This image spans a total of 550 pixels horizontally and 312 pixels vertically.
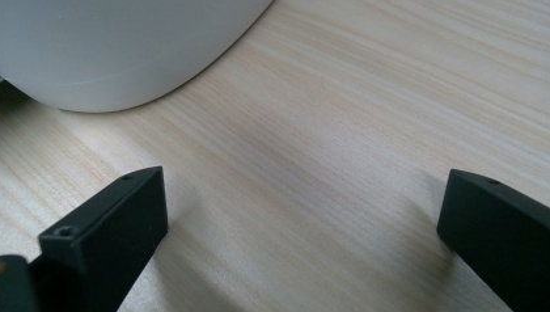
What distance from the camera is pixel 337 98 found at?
126 mm

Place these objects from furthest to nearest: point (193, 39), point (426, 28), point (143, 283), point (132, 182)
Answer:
1. point (426, 28)
2. point (193, 39)
3. point (143, 283)
4. point (132, 182)

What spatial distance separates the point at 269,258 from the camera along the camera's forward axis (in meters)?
0.097

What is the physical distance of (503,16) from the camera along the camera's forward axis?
0.148 m

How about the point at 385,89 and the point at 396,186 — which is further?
the point at 385,89

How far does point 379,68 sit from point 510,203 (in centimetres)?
8.8

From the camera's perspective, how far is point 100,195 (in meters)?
0.067

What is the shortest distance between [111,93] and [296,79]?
0.078 m

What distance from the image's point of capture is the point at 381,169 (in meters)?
0.111

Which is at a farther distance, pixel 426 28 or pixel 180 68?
pixel 426 28

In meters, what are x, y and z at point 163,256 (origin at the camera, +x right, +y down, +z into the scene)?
(-0.039, 0.035, 0.098)

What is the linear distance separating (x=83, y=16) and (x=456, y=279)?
5.70 inches

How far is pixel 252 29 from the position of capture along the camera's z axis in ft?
0.477

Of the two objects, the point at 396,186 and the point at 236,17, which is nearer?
the point at 396,186

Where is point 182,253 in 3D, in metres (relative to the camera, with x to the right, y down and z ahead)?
(-0.032, 0.034, 0.099)

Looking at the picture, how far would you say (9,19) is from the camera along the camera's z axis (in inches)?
3.16

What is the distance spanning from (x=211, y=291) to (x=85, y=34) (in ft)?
0.303

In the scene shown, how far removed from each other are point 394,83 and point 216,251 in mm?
104

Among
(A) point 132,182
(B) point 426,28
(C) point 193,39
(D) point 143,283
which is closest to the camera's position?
(A) point 132,182

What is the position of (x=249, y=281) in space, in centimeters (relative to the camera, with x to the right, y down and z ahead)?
(-0.8, 4.2, 9.4)

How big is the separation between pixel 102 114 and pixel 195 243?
0.073 m

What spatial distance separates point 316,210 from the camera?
10.4cm

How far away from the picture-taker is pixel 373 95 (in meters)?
0.127
